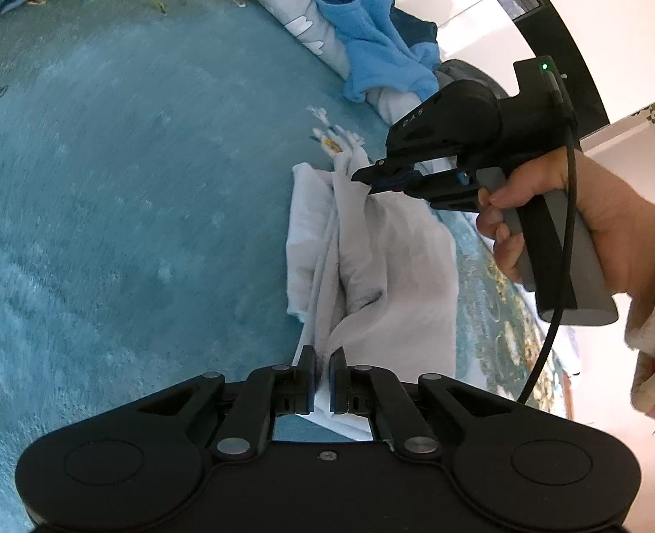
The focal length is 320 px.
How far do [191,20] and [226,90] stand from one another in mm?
122

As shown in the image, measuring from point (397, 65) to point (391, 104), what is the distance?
0.222ft

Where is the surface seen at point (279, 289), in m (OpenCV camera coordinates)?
(-0.031, 0.014, 0.202)

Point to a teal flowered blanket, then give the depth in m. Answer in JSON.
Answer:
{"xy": [132, 203], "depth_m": 0.150}

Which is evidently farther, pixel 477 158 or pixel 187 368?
pixel 477 158

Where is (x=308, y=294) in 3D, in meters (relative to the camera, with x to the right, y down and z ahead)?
(-0.012, 0.018, 0.199)

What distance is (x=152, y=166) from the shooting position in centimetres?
16.7

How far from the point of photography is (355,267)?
193mm

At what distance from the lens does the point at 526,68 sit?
0.152 meters

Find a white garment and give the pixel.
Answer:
(393,267)

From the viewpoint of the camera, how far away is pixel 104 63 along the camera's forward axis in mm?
158

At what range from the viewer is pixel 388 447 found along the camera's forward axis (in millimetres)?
59

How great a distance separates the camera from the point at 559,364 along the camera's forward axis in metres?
0.863

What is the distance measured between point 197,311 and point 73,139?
5.00 inches

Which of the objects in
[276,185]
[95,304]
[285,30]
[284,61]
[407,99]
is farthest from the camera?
[407,99]

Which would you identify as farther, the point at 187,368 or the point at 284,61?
the point at 284,61

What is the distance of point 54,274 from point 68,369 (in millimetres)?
43

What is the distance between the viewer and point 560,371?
84.1 cm

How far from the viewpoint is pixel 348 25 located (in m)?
0.328
